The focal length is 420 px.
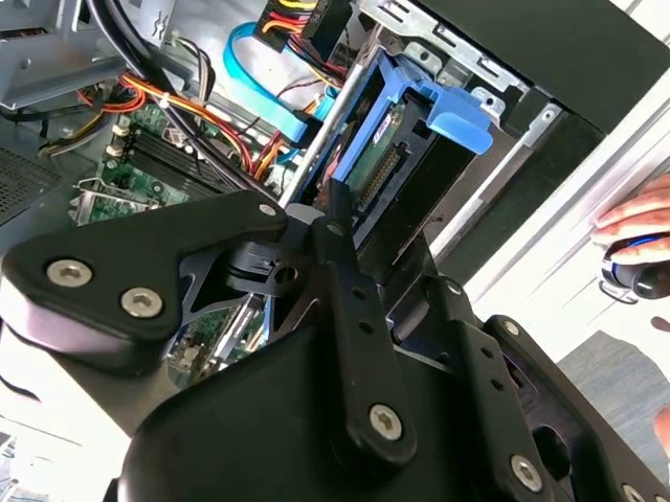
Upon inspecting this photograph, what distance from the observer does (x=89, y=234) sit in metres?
0.075

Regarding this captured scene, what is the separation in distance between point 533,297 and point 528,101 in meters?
0.310

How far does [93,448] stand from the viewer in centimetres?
6.3

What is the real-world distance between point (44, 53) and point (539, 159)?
25.7 cm

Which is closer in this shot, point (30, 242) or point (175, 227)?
point (30, 242)

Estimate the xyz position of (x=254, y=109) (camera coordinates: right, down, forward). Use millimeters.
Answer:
(-31, -55, 164)

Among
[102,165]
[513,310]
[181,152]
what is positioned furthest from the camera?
[513,310]

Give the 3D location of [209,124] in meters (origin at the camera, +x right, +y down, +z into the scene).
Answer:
(-0.097, -0.097, 0.324)

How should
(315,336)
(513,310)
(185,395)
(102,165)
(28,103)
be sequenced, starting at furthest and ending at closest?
(513,310)
(102,165)
(28,103)
(315,336)
(185,395)

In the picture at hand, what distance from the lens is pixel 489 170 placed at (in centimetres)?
19.9

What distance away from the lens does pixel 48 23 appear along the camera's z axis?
283 millimetres

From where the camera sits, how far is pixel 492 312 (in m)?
0.445

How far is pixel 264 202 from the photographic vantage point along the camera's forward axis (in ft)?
0.371

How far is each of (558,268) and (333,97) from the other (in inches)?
11.70

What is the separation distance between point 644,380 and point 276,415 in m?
2.089

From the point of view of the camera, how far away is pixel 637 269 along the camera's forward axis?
36.2 cm

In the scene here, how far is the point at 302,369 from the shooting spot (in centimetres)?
7.4

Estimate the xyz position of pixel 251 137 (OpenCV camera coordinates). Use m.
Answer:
(-0.071, -0.097, 0.361)

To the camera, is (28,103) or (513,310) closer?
(28,103)

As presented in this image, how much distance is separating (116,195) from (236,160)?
12.1cm

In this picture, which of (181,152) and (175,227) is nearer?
(175,227)

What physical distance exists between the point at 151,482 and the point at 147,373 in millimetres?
22

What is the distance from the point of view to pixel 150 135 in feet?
1.139
